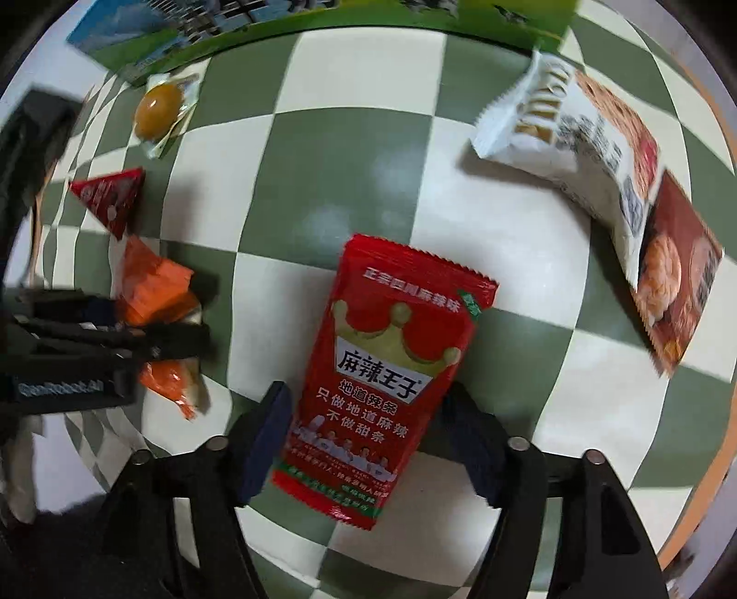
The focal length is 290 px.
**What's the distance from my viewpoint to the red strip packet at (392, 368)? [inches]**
3.5 inches.

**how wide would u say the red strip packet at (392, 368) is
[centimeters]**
4.7 centimeters.

